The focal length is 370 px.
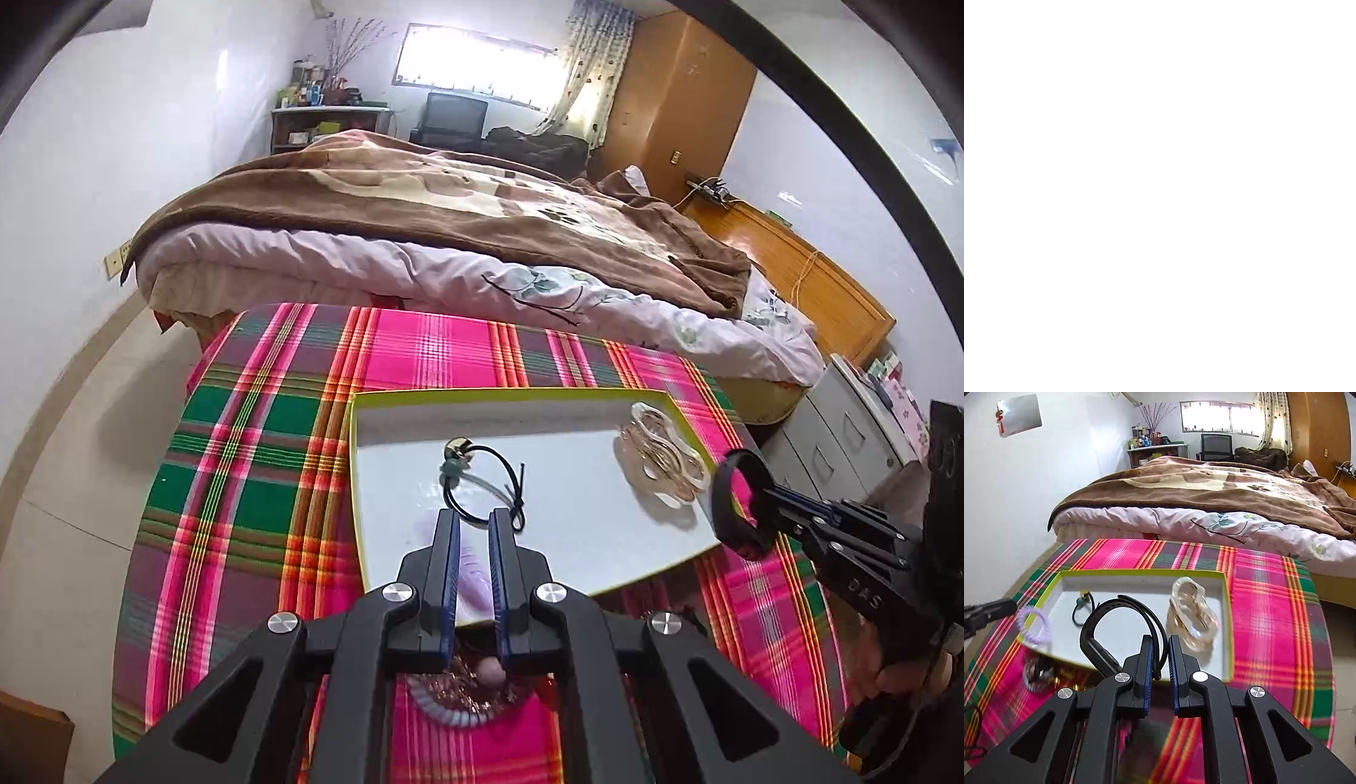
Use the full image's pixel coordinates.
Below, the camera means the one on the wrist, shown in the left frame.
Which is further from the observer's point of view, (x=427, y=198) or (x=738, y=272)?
(x=738, y=272)

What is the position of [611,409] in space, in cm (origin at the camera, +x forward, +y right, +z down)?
(31.5, 11.4, 1.4)

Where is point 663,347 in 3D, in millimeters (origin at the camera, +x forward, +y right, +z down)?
(712, 379, -98)

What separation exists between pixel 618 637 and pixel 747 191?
92.97 inches

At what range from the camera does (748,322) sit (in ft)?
2.904

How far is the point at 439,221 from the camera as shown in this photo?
73.8 centimetres

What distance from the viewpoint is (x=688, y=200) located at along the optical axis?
178.7cm

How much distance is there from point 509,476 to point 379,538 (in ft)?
0.307

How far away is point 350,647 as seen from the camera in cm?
5.5

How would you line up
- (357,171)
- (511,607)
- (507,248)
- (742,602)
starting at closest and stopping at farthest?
(511,607) → (742,602) → (507,248) → (357,171)

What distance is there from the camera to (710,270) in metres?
1.072

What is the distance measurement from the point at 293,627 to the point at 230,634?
139mm

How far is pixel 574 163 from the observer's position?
215.4 centimetres

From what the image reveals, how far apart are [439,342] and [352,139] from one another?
5.165 feet

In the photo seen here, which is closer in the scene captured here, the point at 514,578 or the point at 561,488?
the point at 514,578

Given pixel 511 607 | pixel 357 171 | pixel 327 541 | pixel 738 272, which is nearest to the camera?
pixel 511 607

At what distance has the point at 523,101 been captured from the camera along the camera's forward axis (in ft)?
6.932

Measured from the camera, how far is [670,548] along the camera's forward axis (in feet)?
0.778

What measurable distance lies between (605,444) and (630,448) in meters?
0.025

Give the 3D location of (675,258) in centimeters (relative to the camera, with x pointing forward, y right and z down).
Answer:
(113.4, 67.9, -48.1)

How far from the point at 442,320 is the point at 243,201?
0.540 meters

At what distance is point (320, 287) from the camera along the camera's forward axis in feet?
1.938

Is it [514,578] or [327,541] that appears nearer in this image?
[514,578]
